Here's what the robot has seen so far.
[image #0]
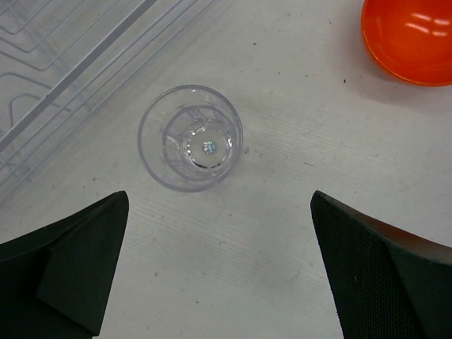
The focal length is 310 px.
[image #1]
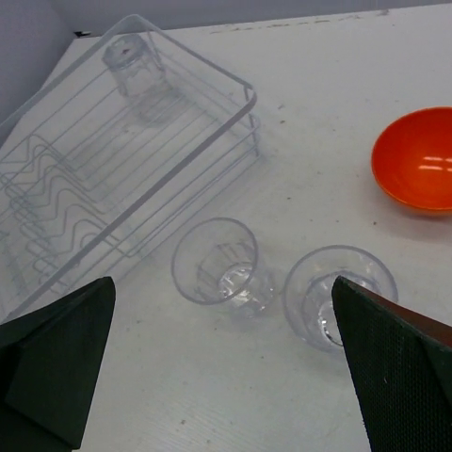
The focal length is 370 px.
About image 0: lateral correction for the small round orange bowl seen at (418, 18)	right
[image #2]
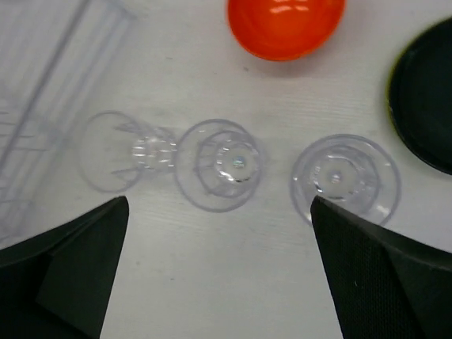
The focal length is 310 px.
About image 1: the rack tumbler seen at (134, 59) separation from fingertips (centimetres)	43.9
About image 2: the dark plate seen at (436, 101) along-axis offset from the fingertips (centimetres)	13.8
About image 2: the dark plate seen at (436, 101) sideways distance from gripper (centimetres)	right 20.1
